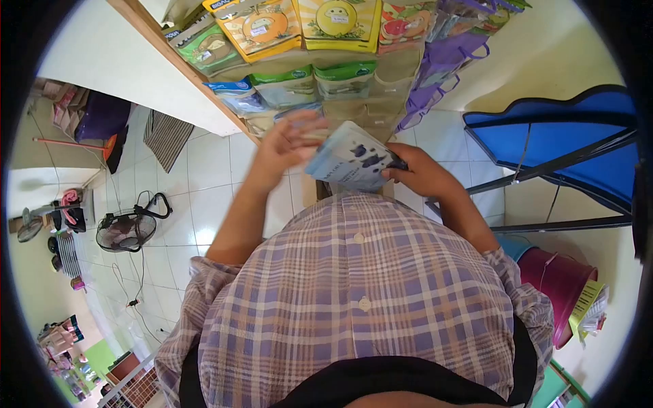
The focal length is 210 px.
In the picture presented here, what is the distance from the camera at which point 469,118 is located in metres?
0.771

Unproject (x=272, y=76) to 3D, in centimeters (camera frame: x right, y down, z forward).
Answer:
(-9.2, -22.1, 28.4)

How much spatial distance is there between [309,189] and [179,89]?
78.7cm

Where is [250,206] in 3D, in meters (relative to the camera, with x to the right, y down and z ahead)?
(-0.116, -0.007, 0.299)

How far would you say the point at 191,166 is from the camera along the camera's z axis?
95.9 cm

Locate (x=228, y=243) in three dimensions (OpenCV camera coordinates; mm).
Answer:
(-161, 52, 310)

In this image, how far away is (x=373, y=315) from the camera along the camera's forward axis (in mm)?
166

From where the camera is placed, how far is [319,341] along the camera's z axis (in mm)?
157

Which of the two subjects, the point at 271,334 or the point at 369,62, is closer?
the point at 271,334

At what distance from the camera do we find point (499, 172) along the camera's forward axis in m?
0.873

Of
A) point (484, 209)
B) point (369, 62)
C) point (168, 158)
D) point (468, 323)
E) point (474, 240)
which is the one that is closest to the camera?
point (468, 323)

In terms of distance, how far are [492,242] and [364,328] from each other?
0.292 metres

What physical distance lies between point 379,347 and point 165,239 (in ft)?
4.589

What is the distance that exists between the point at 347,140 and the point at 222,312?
0.252 metres

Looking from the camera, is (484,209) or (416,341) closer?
(416,341)

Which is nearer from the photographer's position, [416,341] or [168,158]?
[416,341]

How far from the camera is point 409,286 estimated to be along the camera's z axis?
0.586 ft

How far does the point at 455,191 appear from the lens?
286mm

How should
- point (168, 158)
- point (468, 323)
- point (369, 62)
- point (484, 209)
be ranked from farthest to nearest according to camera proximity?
1. point (168, 158)
2. point (484, 209)
3. point (369, 62)
4. point (468, 323)

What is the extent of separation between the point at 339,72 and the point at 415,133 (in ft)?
2.517

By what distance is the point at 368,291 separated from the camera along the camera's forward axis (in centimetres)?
18.5

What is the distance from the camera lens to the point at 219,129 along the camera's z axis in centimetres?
85.9

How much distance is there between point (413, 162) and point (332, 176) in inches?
5.23
